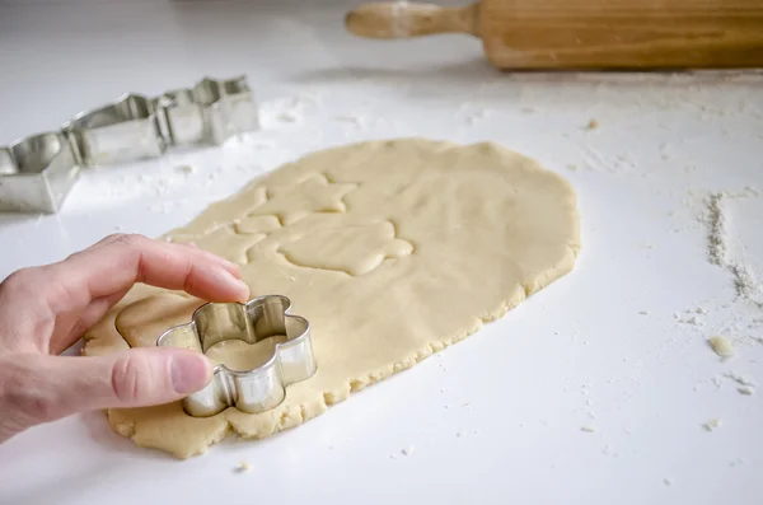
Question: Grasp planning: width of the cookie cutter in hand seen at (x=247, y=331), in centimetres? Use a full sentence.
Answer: The cookie cutter in hand seen at (x=247, y=331) has a width of 5.7 centimetres.

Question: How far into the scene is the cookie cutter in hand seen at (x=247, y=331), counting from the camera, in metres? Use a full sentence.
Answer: From the viewpoint of this photo, the cookie cutter in hand seen at (x=247, y=331) is 0.474 metres away.

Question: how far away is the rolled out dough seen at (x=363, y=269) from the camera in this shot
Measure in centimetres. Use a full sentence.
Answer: The distance between the lens and the rolled out dough seen at (x=363, y=269) is 51.0 centimetres.

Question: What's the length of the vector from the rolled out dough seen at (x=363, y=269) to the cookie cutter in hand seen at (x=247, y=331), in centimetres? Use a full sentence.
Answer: The segment joining the rolled out dough seen at (x=363, y=269) and the cookie cutter in hand seen at (x=247, y=331) has a length of 6.3 centimetres.

